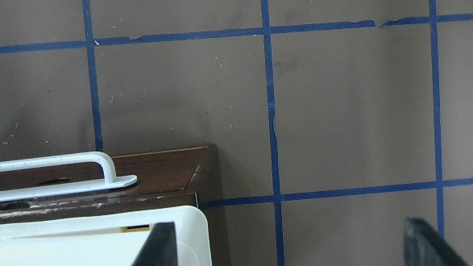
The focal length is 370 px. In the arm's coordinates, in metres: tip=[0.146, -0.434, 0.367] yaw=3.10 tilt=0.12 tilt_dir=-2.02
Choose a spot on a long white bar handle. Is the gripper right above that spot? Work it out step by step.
Long white bar handle: at (109, 181)
Spot straight below the gripper: (258, 135)
Offset right in the picture ≈ -0.148 m
Offset up in the picture ≈ -0.020 m
Picture right, in the arm's axes = (cos(yaw), sin(yaw)) = (cos(3.10), sin(3.10)) = (-0.999, 0.042)
Picture up, in the arm's axes = (-sin(yaw), cos(yaw)) = (-0.042, -0.999)
Move = offset right × picture right + offset up × picture up = -0.148 × (-0.999, 0.042) + (-0.020) × (-0.042, -0.999) = (0.149, 0.014) m
Target = tip + move = (0.146, -0.434) + (0.149, 0.014) = (0.295, -0.420) m
Length of the move = √(0.149² + 0.014²) = 0.150 m
Lined up (within 0.02 m)? 0.150 ≥ 0.02, so no
